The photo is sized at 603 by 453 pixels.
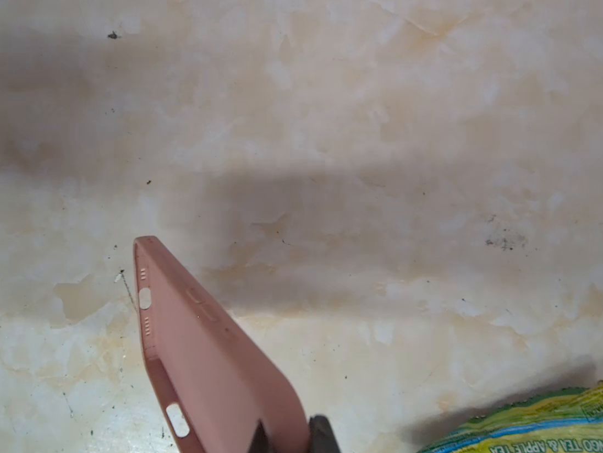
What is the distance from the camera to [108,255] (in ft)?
0.869

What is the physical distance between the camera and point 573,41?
269 mm

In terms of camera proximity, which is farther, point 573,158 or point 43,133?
point 43,133

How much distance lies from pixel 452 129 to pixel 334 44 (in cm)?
10.5

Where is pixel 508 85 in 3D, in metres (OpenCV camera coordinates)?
(0.147, -0.094, 0.267)

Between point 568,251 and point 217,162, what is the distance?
24.6 centimetres

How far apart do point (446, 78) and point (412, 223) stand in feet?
0.338

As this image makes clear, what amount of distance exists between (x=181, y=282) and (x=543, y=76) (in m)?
0.279

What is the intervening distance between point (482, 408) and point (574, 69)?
0.746 ft

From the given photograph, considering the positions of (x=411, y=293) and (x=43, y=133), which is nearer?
(x=411, y=293)

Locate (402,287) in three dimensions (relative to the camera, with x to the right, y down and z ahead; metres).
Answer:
(0.067, 0.038, 0.251)

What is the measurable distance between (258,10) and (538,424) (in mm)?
319

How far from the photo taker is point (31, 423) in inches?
9.91

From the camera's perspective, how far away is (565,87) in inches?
10.41

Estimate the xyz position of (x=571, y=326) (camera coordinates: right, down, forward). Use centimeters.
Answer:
(17.3, 6.0, 24.2)

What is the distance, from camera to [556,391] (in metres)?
0.231

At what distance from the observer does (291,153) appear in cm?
26.8

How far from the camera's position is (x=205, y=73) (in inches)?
11.04

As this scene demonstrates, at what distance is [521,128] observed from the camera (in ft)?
0.859

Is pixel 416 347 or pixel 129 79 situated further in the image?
pixel 129 79

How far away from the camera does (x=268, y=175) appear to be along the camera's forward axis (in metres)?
0.266
